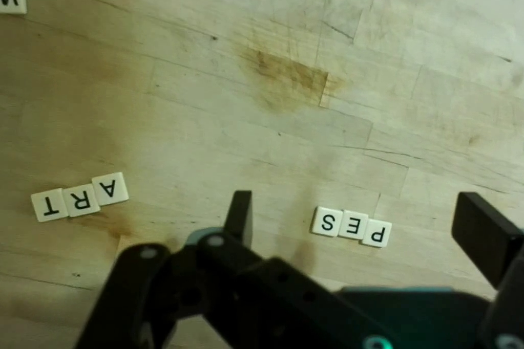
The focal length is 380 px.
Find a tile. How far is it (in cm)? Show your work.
Position in the image: (49, 204)
Edges: (34, 209), (64, 202)
Size in the image = √((64 - 34)² + (209 - 202)²) = 31 px
True size ≈ 1.9 cm
Distance from the camera = focal length · true size / size in the image = 380 · 1.9 / 31 = 23.3 cm
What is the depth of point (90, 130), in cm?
23.8
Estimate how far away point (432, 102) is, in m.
0.26
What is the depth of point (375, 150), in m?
0.26
